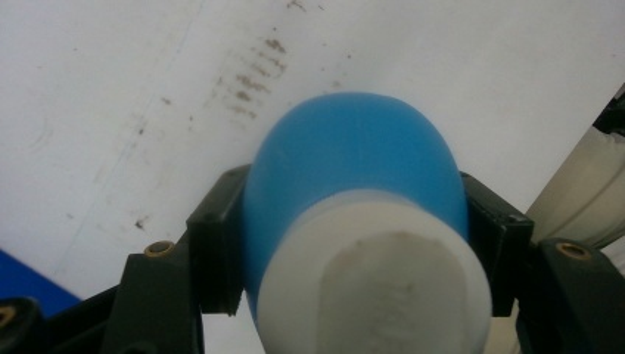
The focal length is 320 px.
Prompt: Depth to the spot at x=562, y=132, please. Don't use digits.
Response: Two hundred forty-nine millimetres

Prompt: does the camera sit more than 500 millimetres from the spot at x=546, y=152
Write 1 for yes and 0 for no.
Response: 0

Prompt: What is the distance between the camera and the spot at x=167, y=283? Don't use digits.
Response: Sixty-five millimetres

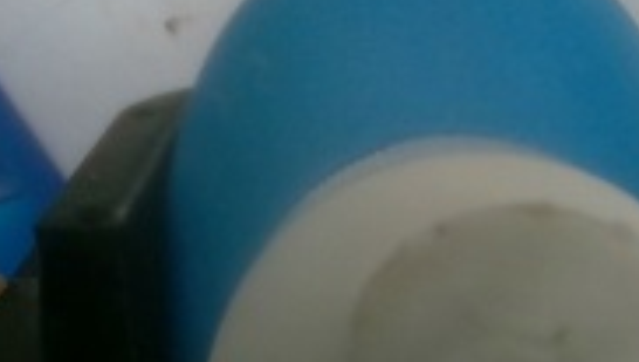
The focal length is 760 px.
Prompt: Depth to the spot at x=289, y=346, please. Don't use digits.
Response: Sixty-one millimetres

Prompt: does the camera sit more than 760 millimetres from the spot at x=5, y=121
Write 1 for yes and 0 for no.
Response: 0

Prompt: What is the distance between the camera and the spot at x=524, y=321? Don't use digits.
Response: Fifty-nine millimetres

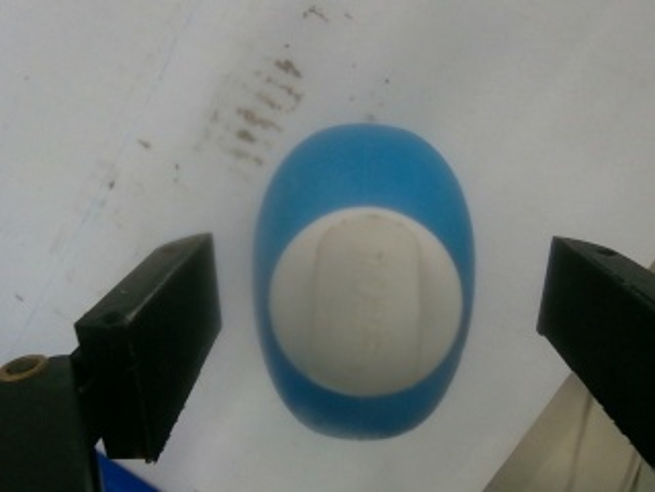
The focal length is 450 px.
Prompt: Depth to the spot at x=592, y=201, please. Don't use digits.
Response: Two hundred fifty-two millimetres

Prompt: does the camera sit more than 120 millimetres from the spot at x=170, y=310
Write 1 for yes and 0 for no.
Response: 0

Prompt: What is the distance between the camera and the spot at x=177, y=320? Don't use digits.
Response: Eighty-six millimetres

